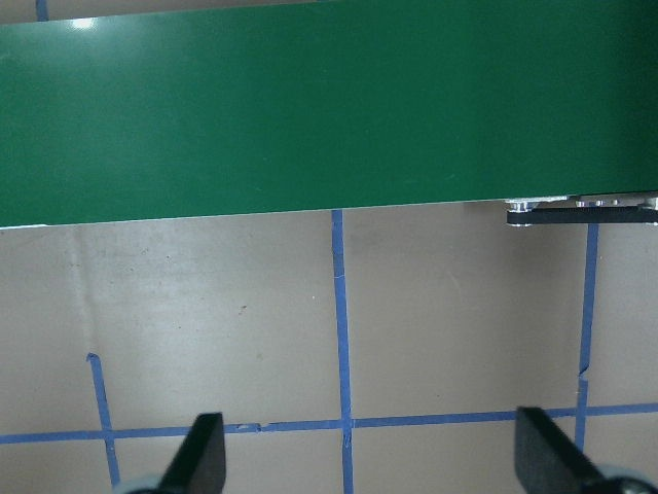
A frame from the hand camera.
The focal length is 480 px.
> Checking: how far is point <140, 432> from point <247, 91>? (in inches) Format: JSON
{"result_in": 14.1}
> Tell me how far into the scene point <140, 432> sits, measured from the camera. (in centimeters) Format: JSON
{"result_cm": 48.8}
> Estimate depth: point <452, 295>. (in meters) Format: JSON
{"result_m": 0.456}
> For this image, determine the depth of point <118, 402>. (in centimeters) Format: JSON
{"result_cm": 48.1}
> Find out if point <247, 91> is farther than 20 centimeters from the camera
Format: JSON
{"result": true}
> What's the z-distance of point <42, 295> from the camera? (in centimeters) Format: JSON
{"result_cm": 45.8}
